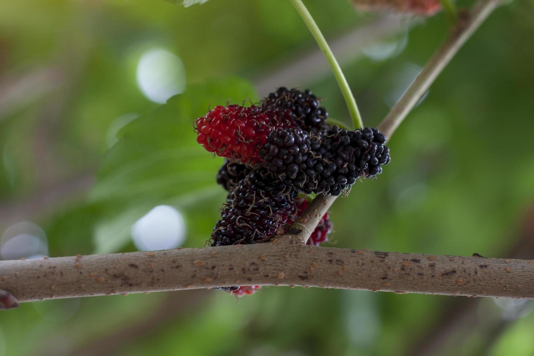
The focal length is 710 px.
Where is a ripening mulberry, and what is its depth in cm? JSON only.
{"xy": [237, 130], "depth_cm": 14.6}
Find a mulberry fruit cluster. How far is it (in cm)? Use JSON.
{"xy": [282, 166], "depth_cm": 13.9}
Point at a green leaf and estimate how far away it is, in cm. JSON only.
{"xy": [162, 162], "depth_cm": 19.6}
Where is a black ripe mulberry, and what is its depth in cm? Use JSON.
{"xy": [253, 210], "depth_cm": 14.4}
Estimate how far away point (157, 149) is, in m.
0.190
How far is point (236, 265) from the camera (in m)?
0.129
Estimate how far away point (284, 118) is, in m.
0.156
